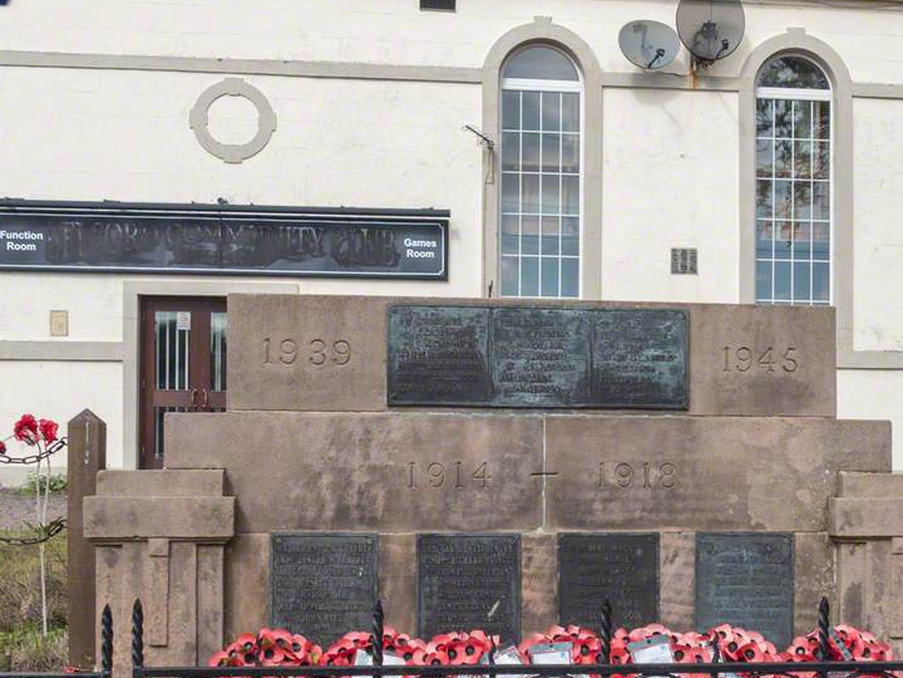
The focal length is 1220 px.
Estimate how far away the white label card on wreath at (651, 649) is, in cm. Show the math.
Edge pixels: (628, 648), (673, 649)
True span ≈ 21.3 cm
Span in the image = √((673 - 628)² + (649 - 648)²) = 45 px
Depth = focal length × true span / span in the image = 1220 × 21.3 / 45 = 577.5 cm
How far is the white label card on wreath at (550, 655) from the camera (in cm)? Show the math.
Edge pixels: (527, 653), (572, 653)
True span ≈ 20.4 cm
Span in the image = 572 - 527 = 45 px
Depth = focal length × true span / span in the image = 1220 × 20.4 / 45 = 553.1 cm
